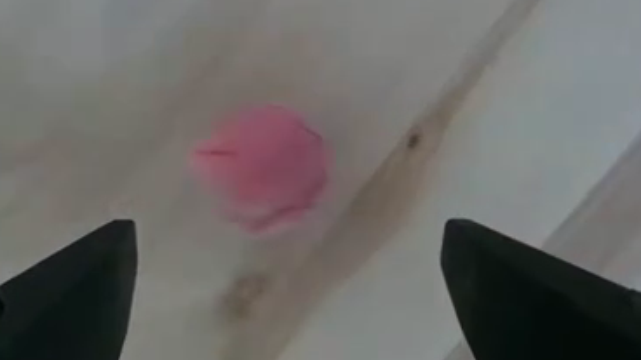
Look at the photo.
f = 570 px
In this picture, how far from the camera is the point at 202,197?
5.4 in
Tell me the distance from the camera to the point at 486,159.
5.8 in
Depth reading at the point at 356,265?
5.8 in
